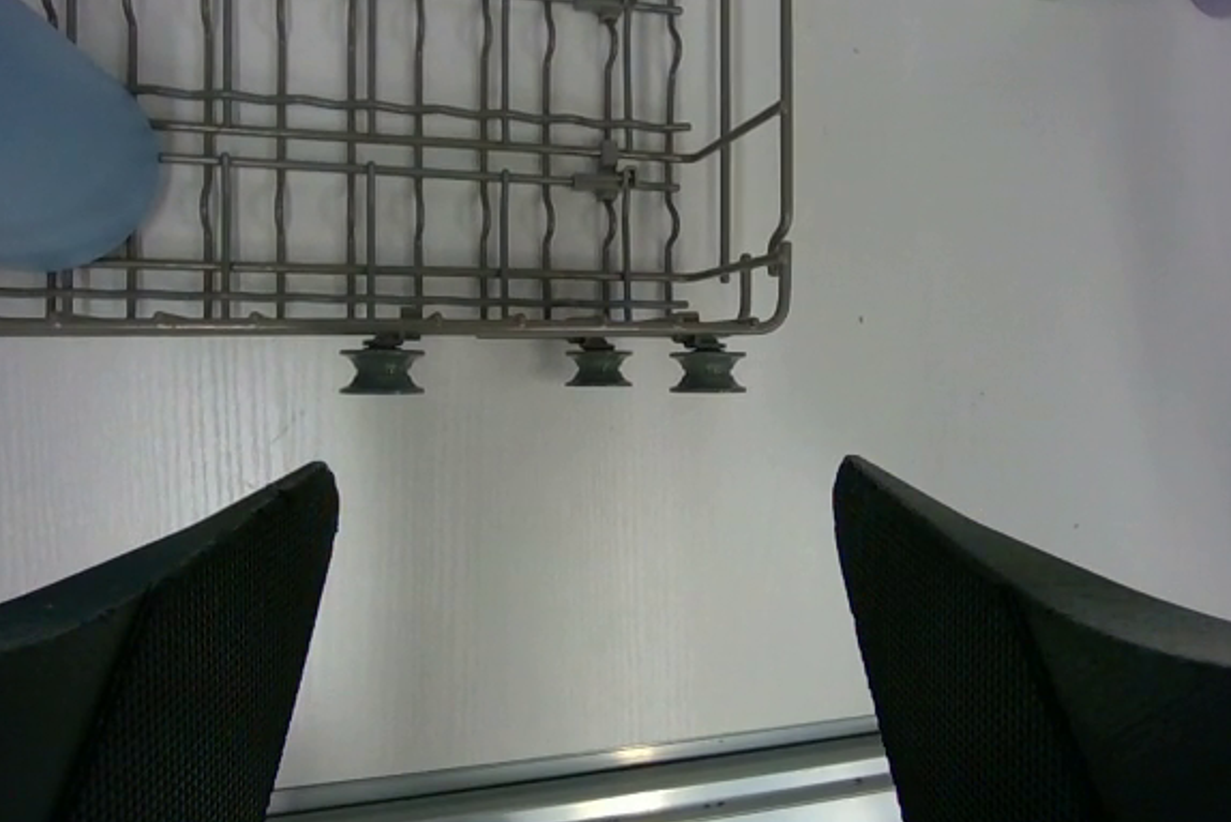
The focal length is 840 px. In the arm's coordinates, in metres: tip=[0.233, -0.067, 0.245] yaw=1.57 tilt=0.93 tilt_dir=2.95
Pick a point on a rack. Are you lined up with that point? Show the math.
Rack: pixel (429, 134)
Spot straight below the gripper: (450, 428)
Offset right in the image ≈ -0.011 m
Offset up in the image ≈ 0.130 m
Image right, in the arm's axes = (cos(yaw), sin(yaw)) = (cos(1.57), sin(1.57)) = (0.001, 1.000)
Image up, in the arm's axes = (-sin(yaw), cos(yaw)) = (-1.000, 0.001)
Move = offset right × image right + offset up × image up = -0.011 × (0.001, 1.000) + 0.130 × (-1.000, 0.001) = (-0.130, -0.011) m
Goal = tip + move = (0.233, -0.067) + (-0.130, -0.011) = (0.103, -0.078) m
Distance to move = √((-0.130)² + (-0.011)²) = 0.130 m
Lined up (within 0.02 m)? 0.130 ≥ 0.02, so no
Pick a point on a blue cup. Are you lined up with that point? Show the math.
Blue cup: pixel (24, 155)
Spot straight below the gripper: (450, 428)
Offset right in the image ≈ -0.134 m
Offset up in the image ≈ 0.084 m
Image right, in the arm's axes = (cos(yaw), sin(yaw)) = (cos(1.57), sin(1.57)) = (0.001, 1.000)
Image up, in the arm's axes = (-sin(yaw), cos(yaw)) = (-1.000, 0.001)
Move = offset right × image right + offset up × image up = -0.134 × (0.001, 1.000) + 0.084 × (-1.000, 0.001) = (-0.084, -0.134) m
Goal = tip + move = (0.233, -0.067) + (-0.084, -0.134) = (0.149, -0.201) m
Distance to move = √((-0.084)² + (-0.134)²) = 0.158 m
Lined up (within 0.02 m)? 0.158 ≥ 0.02, so no
